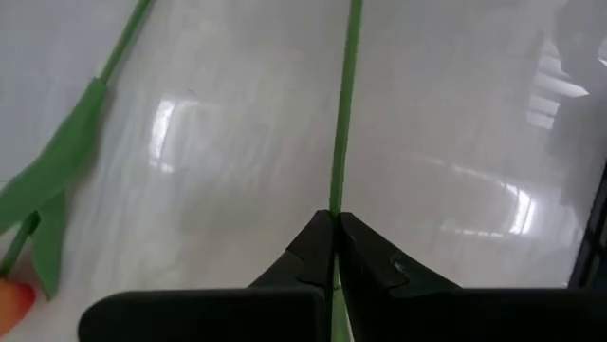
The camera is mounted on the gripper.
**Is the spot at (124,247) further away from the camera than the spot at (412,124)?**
nope

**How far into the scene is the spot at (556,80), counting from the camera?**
21.0 cm

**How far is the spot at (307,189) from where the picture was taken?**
18.5 cm

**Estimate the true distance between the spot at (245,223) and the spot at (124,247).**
6.7 cm

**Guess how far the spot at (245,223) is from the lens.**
18.0 cm

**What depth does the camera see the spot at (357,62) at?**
18.4 cm

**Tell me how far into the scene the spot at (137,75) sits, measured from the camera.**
16.3 cm

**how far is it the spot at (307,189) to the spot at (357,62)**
8.2 cm

